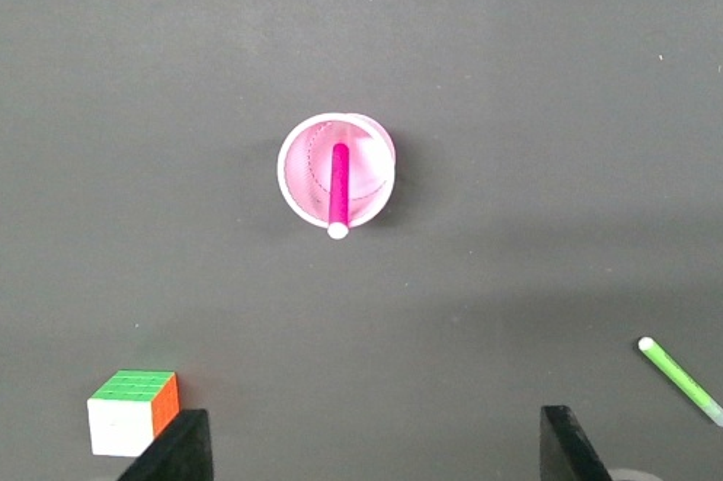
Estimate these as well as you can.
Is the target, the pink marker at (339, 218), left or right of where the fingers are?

left

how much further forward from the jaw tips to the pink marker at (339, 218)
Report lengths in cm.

26.7

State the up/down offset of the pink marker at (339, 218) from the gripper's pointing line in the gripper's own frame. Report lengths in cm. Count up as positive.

+4.9

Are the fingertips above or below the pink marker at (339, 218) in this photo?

below

